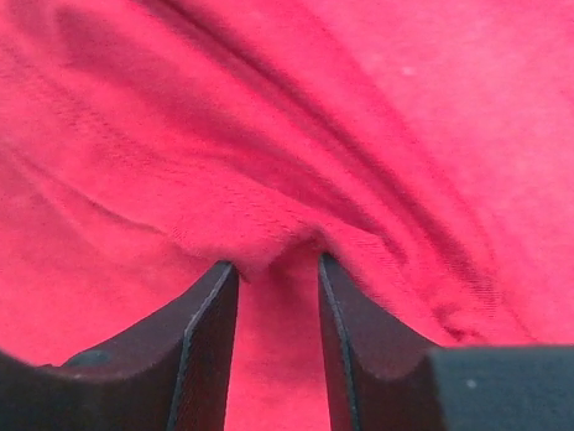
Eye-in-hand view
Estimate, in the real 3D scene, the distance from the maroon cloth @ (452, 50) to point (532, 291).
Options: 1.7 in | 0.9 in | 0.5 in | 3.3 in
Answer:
3.3 in
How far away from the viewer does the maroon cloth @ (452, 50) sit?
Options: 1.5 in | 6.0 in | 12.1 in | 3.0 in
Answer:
6.0 in
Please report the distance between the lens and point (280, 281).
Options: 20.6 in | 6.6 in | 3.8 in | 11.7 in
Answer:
6.6 in
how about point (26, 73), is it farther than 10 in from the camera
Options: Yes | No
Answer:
No
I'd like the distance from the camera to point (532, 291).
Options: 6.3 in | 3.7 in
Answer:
6.3 in
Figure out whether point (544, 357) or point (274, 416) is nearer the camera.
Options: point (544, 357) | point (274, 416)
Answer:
point (544, 357)
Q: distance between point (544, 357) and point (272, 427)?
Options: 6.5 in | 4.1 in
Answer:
6.5 in
